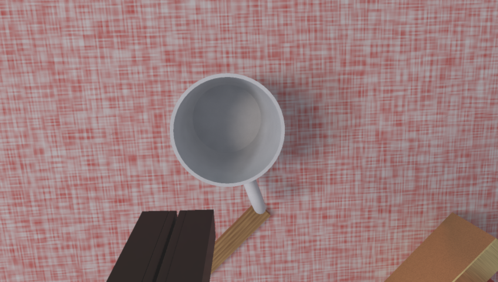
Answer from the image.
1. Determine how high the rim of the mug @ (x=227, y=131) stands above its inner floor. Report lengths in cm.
7.7
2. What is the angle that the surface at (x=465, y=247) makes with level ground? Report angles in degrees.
90
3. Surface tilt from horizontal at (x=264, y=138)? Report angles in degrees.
83
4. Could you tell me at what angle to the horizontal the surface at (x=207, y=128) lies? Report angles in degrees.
0
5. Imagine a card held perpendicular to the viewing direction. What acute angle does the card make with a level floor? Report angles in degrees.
11
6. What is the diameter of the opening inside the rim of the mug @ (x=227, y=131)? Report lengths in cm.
8.0
